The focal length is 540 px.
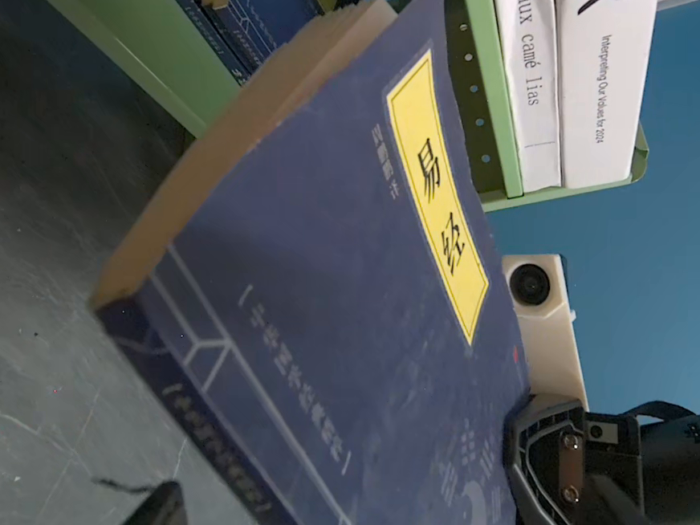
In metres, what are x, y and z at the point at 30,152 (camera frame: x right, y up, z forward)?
(-0.187, 0.063, 0.328)

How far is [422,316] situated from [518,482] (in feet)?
0.342

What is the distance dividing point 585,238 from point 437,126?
28.46 inches

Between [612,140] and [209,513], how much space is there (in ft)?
1.276

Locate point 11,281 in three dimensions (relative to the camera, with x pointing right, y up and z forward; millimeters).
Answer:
(-182, -7, 310)

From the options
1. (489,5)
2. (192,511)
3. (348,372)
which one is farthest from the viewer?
(192,511)

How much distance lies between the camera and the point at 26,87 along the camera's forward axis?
33.1cm

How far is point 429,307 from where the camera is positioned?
0.499 feet

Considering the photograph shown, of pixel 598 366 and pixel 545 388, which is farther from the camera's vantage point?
pixel 598 366

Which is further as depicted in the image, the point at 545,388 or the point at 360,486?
the point at 545,388

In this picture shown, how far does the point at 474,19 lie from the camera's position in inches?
8.44

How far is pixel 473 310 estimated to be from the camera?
18.7 centimetres

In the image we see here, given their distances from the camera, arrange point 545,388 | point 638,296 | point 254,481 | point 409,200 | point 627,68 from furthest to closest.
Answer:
point 638,296
point 545,388
point 627,68
point 409,200
point 254,481

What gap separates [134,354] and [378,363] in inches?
2.42

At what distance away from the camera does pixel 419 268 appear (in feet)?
0.484

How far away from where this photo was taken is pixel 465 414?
174mm

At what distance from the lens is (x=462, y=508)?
167 mm

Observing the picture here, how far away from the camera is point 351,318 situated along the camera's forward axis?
0.368ft

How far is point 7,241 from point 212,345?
286 millimetres

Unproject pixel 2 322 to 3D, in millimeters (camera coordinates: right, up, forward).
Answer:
(-182, -27, 303)

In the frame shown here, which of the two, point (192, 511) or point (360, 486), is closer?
point (360, 486)

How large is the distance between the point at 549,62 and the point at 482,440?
16.1 cm

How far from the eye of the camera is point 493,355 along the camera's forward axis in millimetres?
205
